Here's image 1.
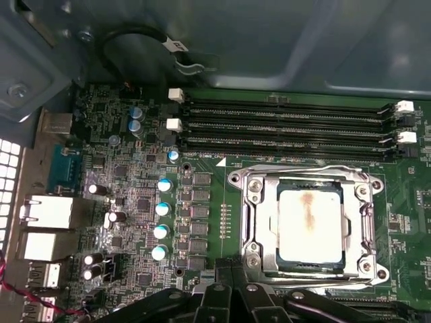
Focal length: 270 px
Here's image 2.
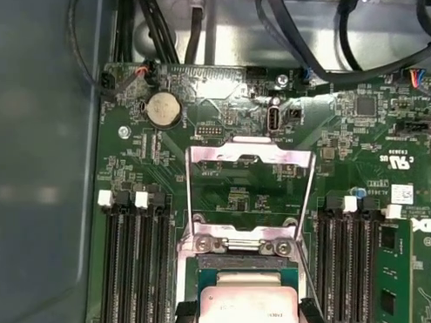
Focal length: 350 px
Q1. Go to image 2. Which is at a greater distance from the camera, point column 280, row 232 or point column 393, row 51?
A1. Point column 393, row 51.

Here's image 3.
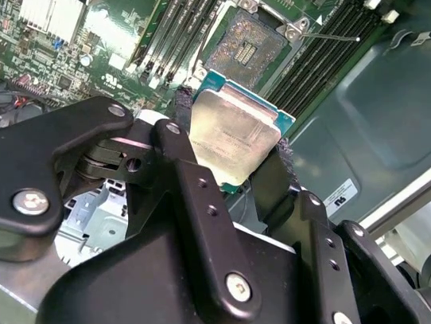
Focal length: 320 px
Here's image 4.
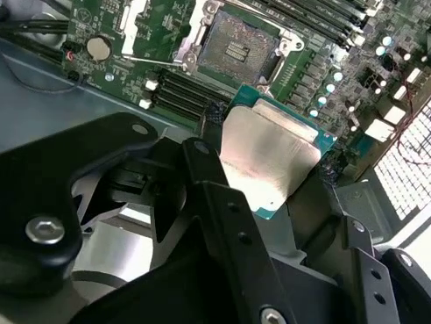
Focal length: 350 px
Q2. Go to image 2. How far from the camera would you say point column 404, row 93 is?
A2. 20.8 centimeters.

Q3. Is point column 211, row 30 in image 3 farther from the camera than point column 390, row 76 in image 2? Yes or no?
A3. Yes.

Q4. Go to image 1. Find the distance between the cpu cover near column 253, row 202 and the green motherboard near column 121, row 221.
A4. 8.4 centimeters.

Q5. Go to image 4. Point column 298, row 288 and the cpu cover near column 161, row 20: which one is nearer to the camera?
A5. Point column 298, row 288.

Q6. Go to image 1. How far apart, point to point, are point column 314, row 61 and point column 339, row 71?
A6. 2.0 centimeters.

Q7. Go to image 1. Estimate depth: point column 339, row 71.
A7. 16.2 centimeters.

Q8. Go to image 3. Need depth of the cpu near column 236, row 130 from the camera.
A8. 14.2 centimeters.

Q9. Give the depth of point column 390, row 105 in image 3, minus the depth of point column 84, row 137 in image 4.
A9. 14.0 centimeters.

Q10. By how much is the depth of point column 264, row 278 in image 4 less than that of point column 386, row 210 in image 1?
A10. 10.4 centimeters.

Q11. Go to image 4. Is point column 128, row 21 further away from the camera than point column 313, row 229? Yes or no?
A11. Yes.

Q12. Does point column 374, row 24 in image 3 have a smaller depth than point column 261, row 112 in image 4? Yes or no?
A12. No.

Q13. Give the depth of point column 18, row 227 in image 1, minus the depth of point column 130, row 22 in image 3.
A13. -12.7 centimeters.

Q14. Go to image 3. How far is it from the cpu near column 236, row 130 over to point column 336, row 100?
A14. 18.7 centimeters.

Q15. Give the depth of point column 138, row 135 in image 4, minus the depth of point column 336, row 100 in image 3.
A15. -19.0 centimeters.

